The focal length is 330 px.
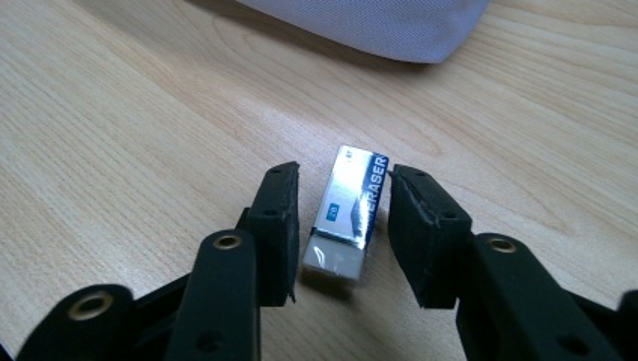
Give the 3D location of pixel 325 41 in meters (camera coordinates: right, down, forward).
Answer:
(0.003, -0.066, 0.154)

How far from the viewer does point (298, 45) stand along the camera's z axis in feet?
0.50

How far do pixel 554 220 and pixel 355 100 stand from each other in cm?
8.5

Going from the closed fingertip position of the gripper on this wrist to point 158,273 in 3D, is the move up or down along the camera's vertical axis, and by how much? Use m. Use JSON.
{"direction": "down", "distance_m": 0.023}

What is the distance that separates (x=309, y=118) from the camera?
13.3cm

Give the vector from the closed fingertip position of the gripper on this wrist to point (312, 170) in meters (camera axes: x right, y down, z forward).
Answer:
(-0.011, -0.010, 0.010)

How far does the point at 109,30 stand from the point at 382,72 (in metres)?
0.13

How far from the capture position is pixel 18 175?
121mm

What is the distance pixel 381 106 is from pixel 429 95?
0.86 inches

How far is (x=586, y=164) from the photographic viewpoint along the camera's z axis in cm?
12.3

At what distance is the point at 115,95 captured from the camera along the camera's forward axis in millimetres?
139

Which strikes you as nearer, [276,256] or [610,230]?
[276,256]

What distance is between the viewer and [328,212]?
0.318 feet

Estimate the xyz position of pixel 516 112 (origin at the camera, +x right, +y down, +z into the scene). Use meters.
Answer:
(0.082, -0.028, 0.135)

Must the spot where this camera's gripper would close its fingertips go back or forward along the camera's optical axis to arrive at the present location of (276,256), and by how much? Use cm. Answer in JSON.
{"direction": "back", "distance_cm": 4.3}

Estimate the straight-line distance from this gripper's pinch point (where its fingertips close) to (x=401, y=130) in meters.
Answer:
0.04

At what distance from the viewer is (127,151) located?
0.13 meters

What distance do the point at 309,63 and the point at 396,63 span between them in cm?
3.9

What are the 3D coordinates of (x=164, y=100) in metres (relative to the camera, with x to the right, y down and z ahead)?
(-0.065, -0.034, 0.138)

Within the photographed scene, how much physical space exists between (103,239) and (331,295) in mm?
79

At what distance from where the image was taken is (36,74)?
0.14 meters

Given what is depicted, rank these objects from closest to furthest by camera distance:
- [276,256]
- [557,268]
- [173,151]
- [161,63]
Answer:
[276,256] → [557,268] → [173,151] → [161,63]

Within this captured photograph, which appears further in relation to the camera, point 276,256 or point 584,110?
point 584,110

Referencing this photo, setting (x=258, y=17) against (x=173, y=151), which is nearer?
(x=173, y=151)

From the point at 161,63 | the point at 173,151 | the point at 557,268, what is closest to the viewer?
the point at 557,268

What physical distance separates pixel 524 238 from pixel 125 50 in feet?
0.60

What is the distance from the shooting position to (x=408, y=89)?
14.0 centimetres
